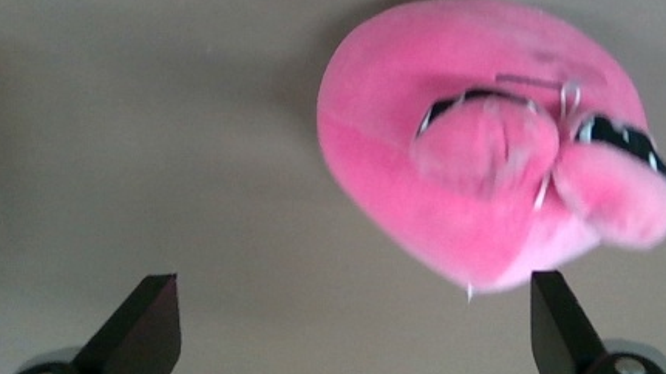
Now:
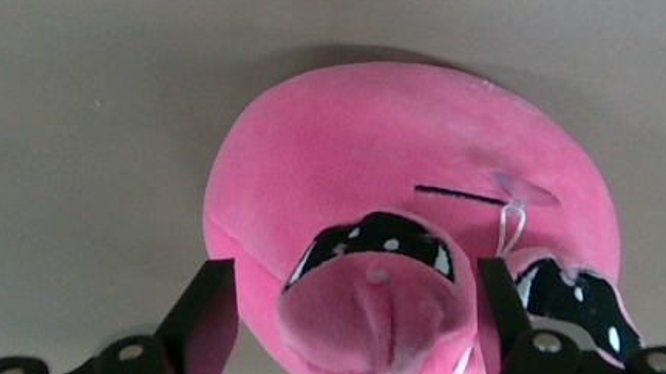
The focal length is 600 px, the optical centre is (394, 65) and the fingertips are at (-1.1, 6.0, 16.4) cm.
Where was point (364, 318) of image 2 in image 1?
[485, 137]
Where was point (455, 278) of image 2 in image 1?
[541, 119]
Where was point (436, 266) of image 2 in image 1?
[529, 108]
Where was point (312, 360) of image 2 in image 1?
[446, 175]
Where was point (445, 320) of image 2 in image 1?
[541, 136]
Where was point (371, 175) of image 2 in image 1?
[462, 70]
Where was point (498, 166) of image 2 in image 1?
[555, 62]
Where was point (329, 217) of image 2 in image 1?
[434, 97]
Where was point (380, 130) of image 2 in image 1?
[464, 39]
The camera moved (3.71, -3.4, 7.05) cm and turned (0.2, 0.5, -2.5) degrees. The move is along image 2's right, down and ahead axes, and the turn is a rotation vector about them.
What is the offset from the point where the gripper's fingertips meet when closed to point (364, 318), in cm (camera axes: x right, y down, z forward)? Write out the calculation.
Same point in image 1: (485, 137)
Lens distortion: small
Without the rotation = (485, 137) rotated by (-0.2, -0.5, 2.5) degrees = (476, 143)
Parallax in y = 143 - 318 = -175 px
Pixels from centre = 143 - 65 = 78 px
Depth = (focal length * move down - pixels from centre * move ahead) / parallax = (600 * (-3.4) - 78 * 7.05) / (-175) = (-2040 - 549.9) / (-175) = -2589.9 / (-175) = 14.8 cm
Right of the camera = (x - centre x) * depth / focal length = (364 - 394) * 14.8 / 600 = -0.7 cm
Down from the camera = (y - centre y) * depth / focal length = (318 - 65) * 14.8 / 600 = 6.2 cm
From the fingertips = (right, down, depth) - fingertips = (-0.7, 6.2, 14.8) - (-1.1, 6.0, 16.4) = (0.4, 0.2, -1.6) cm
Between the fingers? yes
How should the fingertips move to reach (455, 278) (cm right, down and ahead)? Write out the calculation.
Same point in image 1: (541, 119)
Lens distortion: small
Without the rotation = (541, 119) rotated by (-0.2, -0.5, 2.5) degrees = (533, 127)
Parallax in y = 127 - 278 = -151 px
Pixels from centre = 127 - 65 = 62 px
Depth = (focal length * move down - pixels from centre * move ahead) / parallax = (600 * (-3.4) - 62 * 7.05) / (-151) = (-2040 - 437.1) / (-151) = -2477.1 / (-151) = 16.4 cm
Right of the camera = (x - centre x) * depth / focal length = (455 - 394) * 16.4 / 600 = 1.7 cm
Down from the camera = (y - centre y) * depth / focal length = (278 - 65) * 16.4 / 600 = 5.8 cm
From the fingertips = (right, down, depth) - fingertips = (1.7, 5.8, 16.4) - (-1.1, 6.0, 16.4) = (2.8, -0.2, 0.0) cm
Between the fingers? maybe
